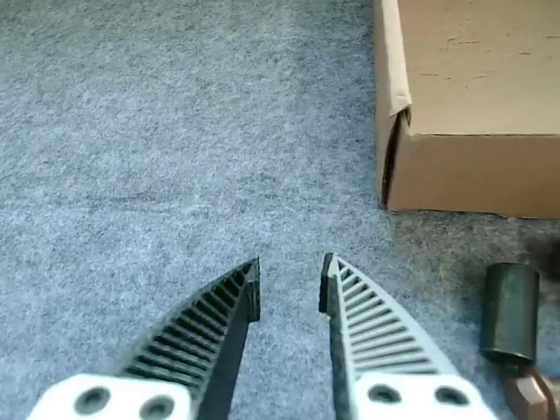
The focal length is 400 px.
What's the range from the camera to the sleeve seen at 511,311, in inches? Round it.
approximately 5 inches
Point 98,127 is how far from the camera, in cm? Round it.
approximately 21 centimeters
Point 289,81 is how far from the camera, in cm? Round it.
approximately 22 centimeters
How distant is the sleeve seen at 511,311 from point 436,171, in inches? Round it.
approximately 2 inches
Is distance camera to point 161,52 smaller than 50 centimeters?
yes
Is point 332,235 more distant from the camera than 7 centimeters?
yes
